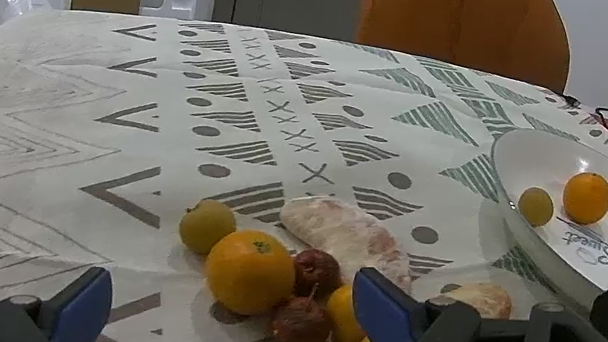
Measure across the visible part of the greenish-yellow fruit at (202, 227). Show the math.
True span ≈ 2.8 cm
Edge pixels: (183, 243), (227, 207)
Apparent span = √((227 - 183)² + (243 - 207)²) = 57 px
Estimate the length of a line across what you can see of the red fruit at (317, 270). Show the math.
True span ≈ 2.2 cm
Edge pixels: (317, 249), (318, 295)
Apparent span = √((318 - 317)² + (295 - 249)²) = 46 px
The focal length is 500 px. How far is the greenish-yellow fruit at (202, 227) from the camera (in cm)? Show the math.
Depth = focal length × true span / apparent span = 500 × 2.8 / 57 = 24.6 cm
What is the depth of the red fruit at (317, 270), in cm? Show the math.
Depth = focal length × true span / apparent span = 500 × 2.2 / 46 = 23.9 cm
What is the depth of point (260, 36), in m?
0.506
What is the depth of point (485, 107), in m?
0.455
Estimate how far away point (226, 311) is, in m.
0.215
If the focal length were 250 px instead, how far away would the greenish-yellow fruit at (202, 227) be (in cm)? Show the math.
Depth = focal length × true span / apparent span = 250 × 2.8 / 57 = 12.3 cm
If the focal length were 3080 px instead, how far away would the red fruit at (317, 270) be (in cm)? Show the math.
Depth = focal length × true span / apparent span = 3080 × 2.2 / 46 = 147.3 cm
